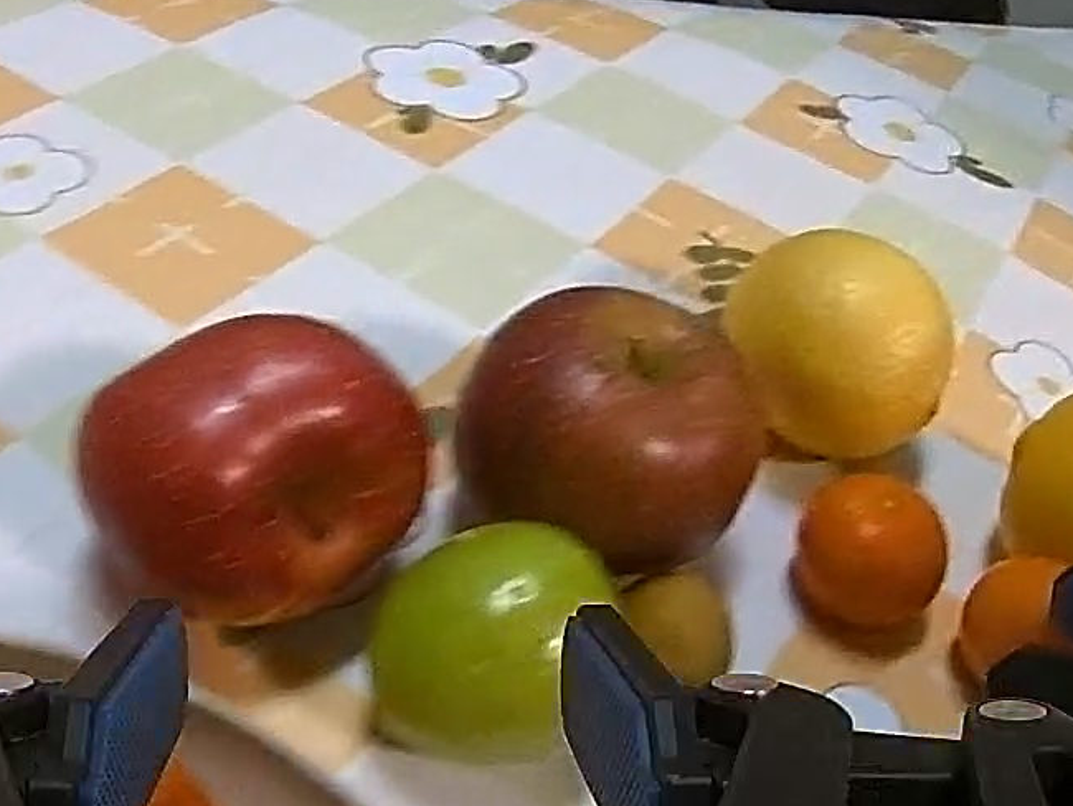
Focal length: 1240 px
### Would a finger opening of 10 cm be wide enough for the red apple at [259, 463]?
Yes

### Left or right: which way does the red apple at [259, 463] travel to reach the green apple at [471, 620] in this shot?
right

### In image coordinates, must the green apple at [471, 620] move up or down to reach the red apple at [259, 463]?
up

